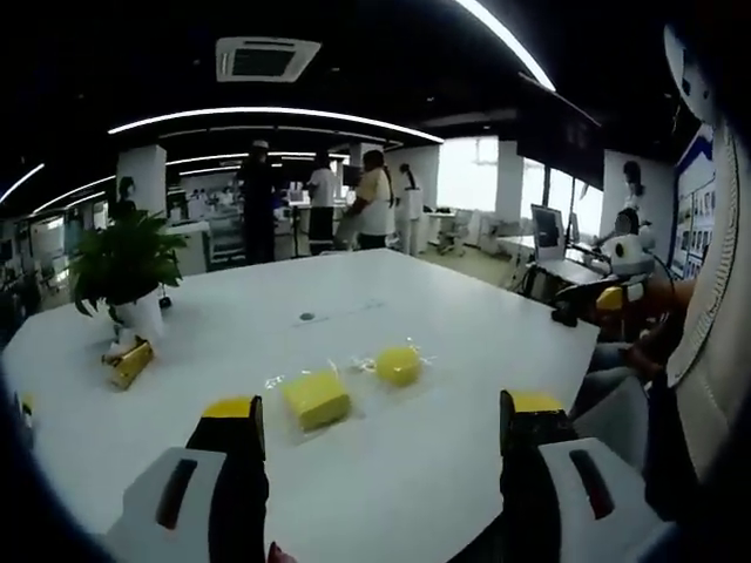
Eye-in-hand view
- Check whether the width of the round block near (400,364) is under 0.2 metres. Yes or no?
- Yes
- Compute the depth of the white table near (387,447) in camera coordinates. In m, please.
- ~0.285 metres
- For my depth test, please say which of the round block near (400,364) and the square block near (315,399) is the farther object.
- The round block
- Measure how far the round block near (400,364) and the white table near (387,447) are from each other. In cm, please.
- ~15.6 centimetres
